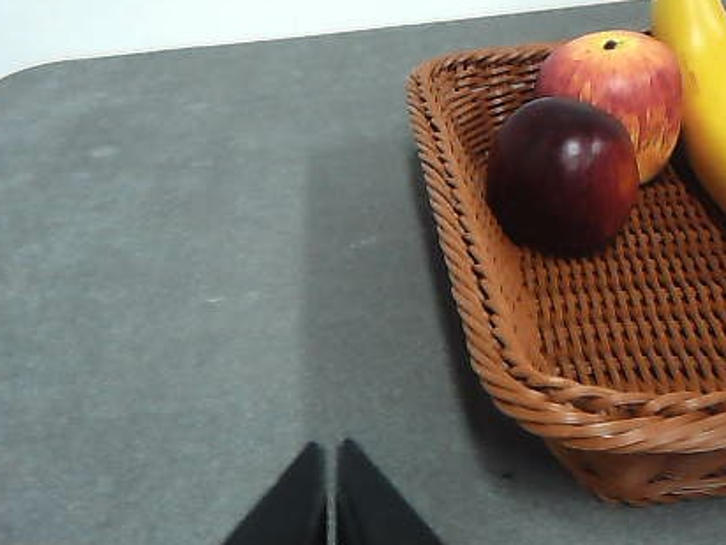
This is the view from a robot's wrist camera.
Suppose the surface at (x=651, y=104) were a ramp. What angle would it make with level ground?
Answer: 74 deg
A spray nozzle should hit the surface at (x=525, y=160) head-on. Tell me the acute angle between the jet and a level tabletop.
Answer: 26 deg
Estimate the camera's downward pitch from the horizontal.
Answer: 33 deg
